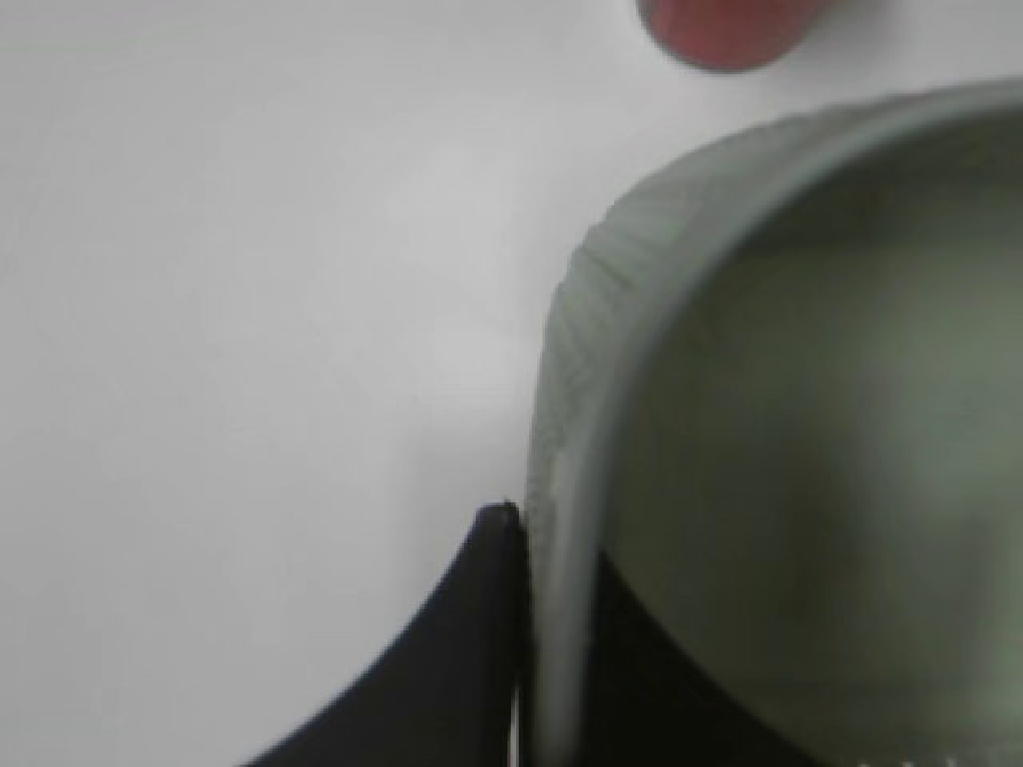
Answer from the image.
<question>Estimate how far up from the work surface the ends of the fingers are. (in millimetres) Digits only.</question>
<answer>117</answer>
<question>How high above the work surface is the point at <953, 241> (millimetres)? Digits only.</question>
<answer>64</answer>
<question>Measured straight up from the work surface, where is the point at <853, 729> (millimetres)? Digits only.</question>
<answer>62</answer>
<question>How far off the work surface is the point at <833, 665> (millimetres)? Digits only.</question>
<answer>62</answer>
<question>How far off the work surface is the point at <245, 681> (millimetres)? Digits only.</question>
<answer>0</answer>
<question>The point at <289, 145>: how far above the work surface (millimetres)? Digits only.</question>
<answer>0</answer>
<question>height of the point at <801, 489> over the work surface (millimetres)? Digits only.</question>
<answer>63</answer>
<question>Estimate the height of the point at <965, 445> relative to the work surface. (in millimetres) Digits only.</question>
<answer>58</answer>
